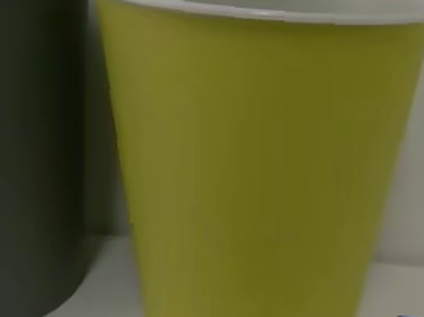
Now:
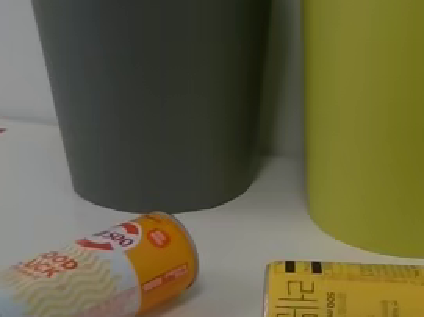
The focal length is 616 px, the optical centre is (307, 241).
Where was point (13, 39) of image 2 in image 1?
out of view
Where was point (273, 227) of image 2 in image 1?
out of view
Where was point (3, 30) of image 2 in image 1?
out of view
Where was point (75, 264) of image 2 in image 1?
out of view
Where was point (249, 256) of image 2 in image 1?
out of view
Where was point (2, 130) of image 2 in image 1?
out of view
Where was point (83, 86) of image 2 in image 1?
out of view
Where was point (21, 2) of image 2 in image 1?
out of view
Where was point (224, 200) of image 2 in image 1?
[46, 310]
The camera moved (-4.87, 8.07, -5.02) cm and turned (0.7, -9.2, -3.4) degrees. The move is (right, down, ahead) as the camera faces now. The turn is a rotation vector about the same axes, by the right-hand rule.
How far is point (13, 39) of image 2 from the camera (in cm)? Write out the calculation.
In image 1: out of view, so can't triangulate
Depth ≈ 62.4 cm
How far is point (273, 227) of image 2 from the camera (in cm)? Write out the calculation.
In image 1: out of view, so can't triangulate
Depth ≈ 48.7 cm
